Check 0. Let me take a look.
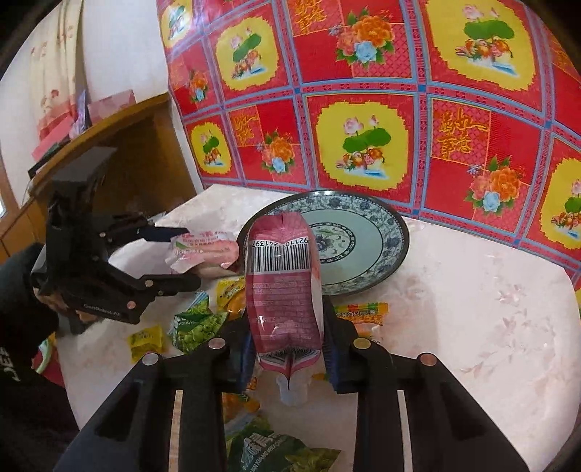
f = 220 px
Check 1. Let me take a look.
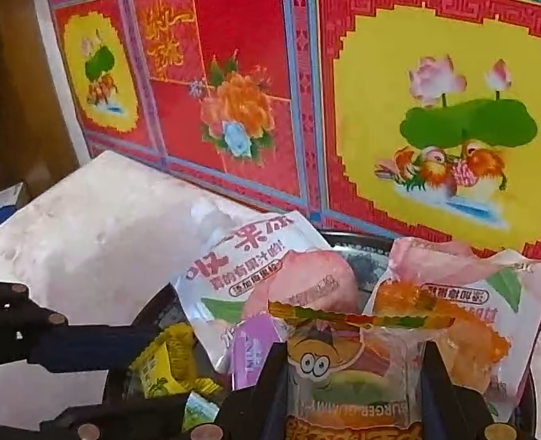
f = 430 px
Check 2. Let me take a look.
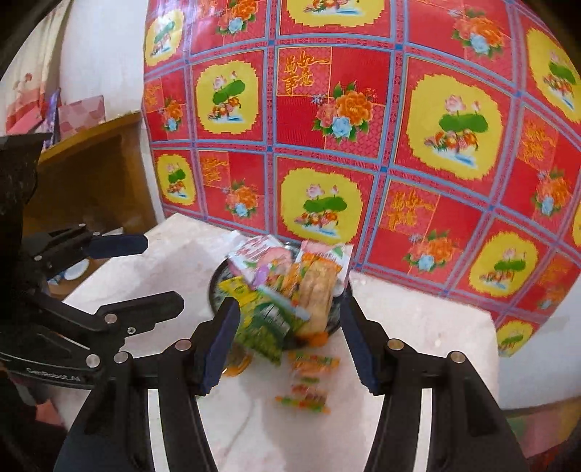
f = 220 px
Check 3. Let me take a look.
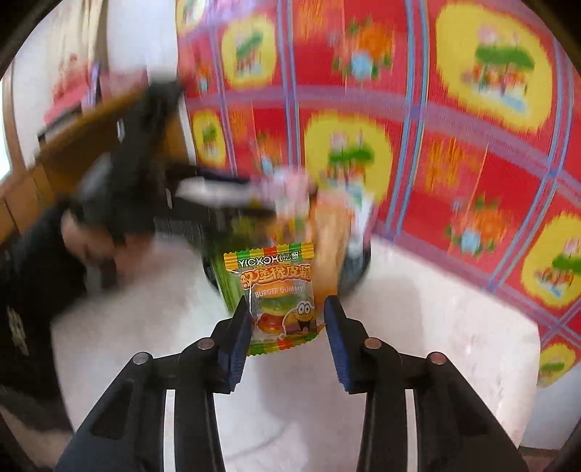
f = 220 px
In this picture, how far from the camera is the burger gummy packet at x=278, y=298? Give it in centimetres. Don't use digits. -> Twelve centimetres.
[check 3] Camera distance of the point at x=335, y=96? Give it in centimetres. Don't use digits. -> Twenty centimetres.
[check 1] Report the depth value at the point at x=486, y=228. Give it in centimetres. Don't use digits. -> Eighteen centimetres.
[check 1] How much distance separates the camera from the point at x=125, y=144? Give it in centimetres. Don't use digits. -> Thirty-six centimetres.
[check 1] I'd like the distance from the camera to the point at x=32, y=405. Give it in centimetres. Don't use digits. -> Eighteen centimetres.
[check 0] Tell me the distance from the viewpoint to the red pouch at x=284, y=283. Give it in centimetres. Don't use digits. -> Nine centimetres.
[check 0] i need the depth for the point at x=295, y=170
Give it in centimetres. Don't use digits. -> Thirty-one centimetres.
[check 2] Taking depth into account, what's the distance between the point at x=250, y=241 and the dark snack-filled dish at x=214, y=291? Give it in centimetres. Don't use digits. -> Eight centimetres.
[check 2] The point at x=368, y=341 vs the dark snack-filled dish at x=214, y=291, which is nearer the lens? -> The point at x=368, y=341.
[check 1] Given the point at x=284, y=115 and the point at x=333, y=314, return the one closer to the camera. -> The point at x=333, y=314.
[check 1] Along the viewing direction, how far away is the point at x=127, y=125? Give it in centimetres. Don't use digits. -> Thirty-four centimetres.
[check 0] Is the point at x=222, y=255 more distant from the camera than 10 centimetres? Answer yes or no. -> Yes.
